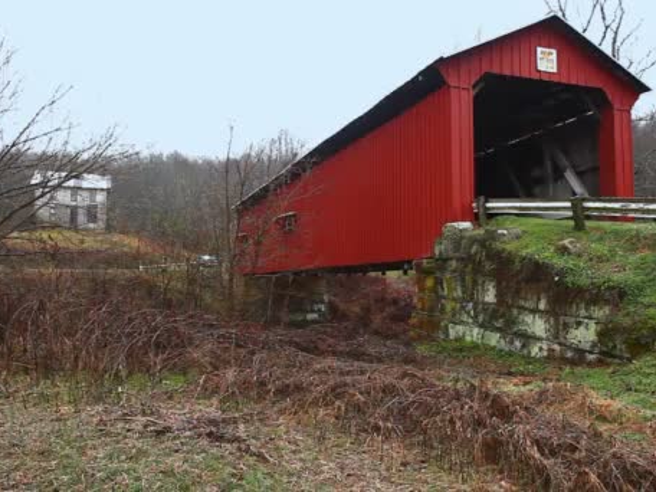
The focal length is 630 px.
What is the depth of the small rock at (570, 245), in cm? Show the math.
Edges: (555, 248), (581, 245)
Actual size ~ 33.9 cm
Size in pixels = sqrt((581 - 555)**2 + (248 - 245)**2) = 26 px
Distance = focal length * actual size / size in pixels = 630 * 33.9 / 26 = 821.4 cm
